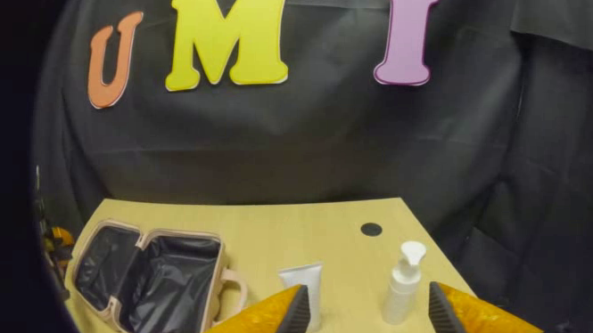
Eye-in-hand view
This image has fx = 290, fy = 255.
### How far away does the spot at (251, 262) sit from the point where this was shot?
That's 61.4 centimeters.

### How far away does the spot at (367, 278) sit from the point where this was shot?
That's 55.4 centimeters.

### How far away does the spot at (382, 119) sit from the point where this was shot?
That's 74.9 centimeters.

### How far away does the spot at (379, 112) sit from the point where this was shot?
That's 74.0 centimeters.

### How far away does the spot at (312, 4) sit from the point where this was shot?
That's 61.4 centimeters.

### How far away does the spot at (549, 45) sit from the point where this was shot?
That's 56.9 centimeters.

